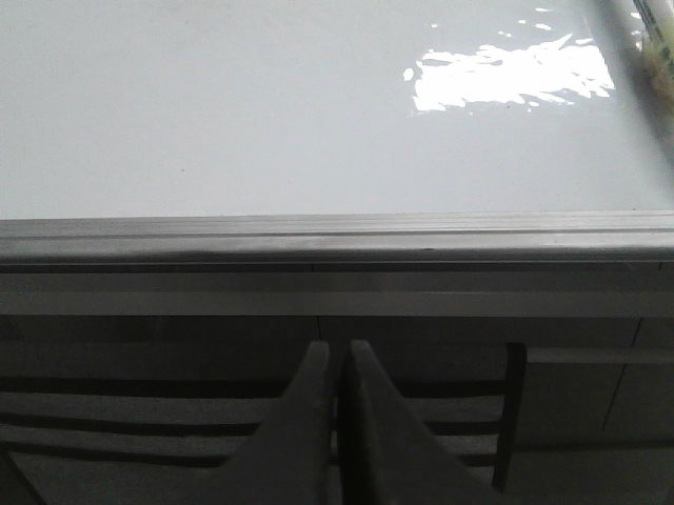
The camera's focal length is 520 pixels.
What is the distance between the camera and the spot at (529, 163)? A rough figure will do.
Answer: About 24 cm.
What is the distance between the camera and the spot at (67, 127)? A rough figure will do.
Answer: About 28 cm.
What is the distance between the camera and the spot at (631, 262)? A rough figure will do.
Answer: About 23 cm.
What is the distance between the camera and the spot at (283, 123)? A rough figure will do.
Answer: About 26 cm.
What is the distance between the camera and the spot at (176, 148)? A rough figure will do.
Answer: About 27 cm.
